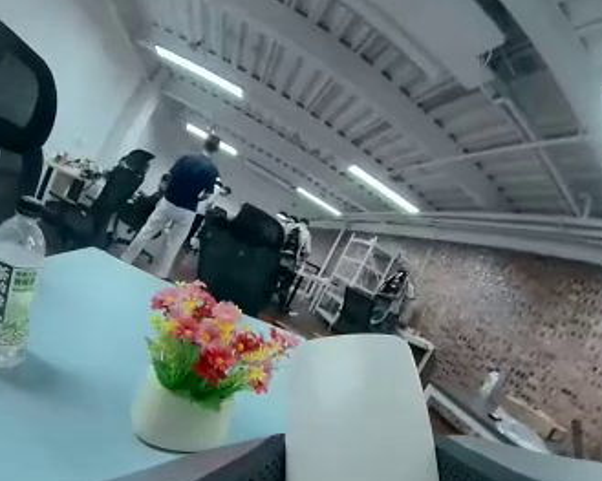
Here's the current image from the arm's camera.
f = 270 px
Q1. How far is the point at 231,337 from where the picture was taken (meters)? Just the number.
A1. 0.269

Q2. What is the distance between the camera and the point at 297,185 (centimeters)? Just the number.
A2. 588.0

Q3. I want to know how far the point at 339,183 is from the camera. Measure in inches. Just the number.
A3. 224.7

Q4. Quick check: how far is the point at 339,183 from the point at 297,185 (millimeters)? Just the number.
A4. 868

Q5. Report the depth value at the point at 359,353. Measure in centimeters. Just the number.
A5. 10.3

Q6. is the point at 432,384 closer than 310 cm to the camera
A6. Yes

